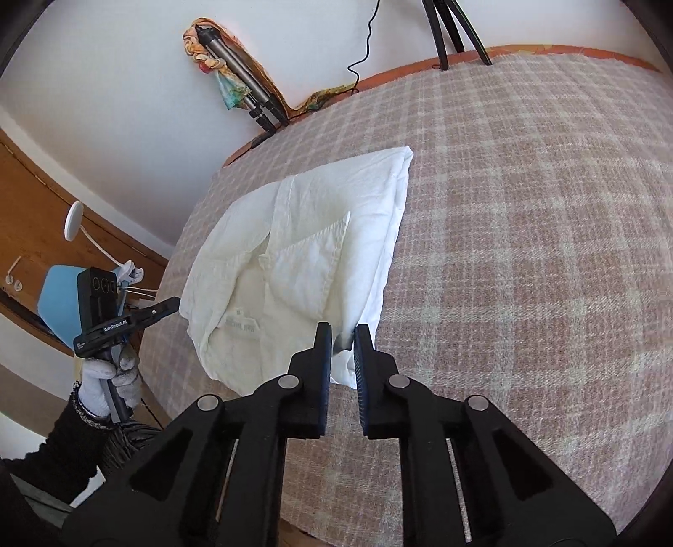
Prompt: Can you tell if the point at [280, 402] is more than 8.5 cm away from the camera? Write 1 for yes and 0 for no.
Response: 0

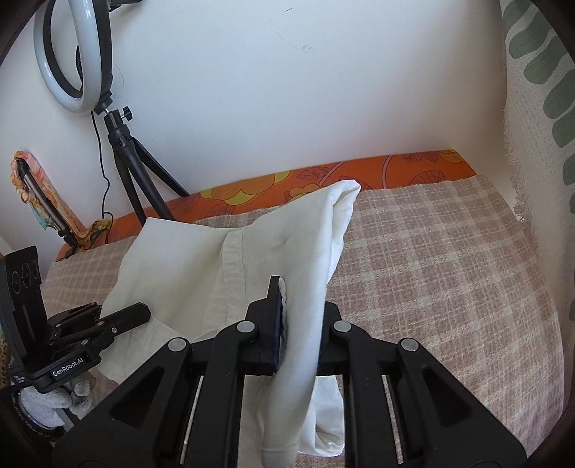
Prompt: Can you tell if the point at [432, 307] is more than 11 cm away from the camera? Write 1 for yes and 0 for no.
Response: 1

